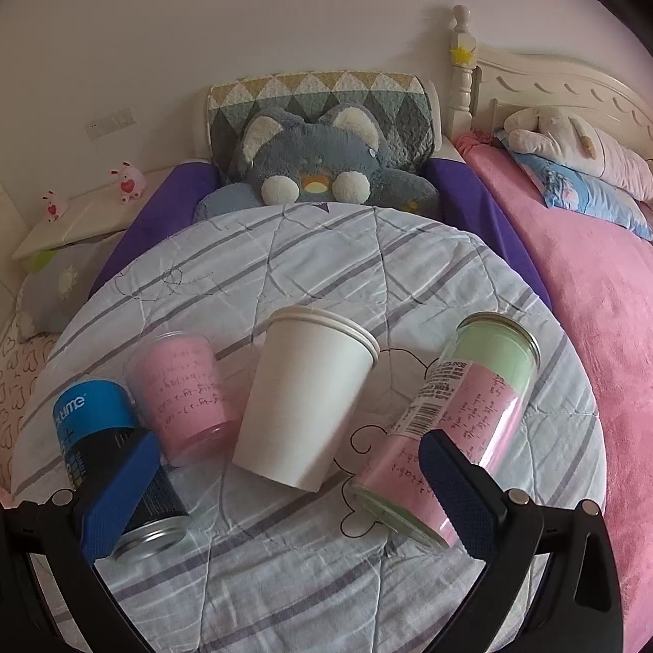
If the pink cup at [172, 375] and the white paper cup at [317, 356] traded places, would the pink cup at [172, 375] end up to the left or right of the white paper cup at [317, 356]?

right

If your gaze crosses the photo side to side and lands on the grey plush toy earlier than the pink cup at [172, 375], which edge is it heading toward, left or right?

left

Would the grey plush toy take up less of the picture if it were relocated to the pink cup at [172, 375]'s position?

no

